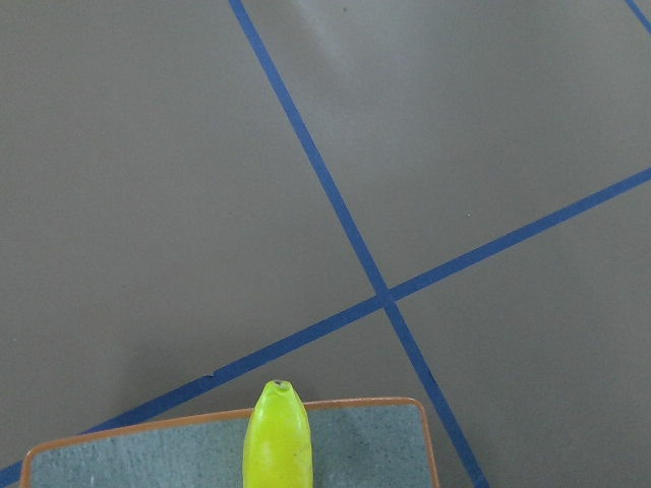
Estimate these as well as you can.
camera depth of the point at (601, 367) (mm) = 365
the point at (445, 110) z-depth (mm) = 411
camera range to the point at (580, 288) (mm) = 382
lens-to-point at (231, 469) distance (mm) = 244
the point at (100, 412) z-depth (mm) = 297
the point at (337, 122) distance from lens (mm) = 389
